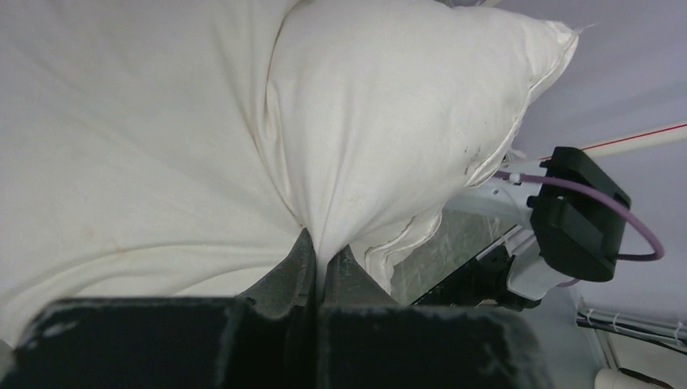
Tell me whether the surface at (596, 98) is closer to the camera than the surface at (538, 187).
no
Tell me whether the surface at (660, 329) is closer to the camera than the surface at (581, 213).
no
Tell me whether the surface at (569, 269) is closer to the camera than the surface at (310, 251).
no
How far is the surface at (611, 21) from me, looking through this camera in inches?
23.5 inches
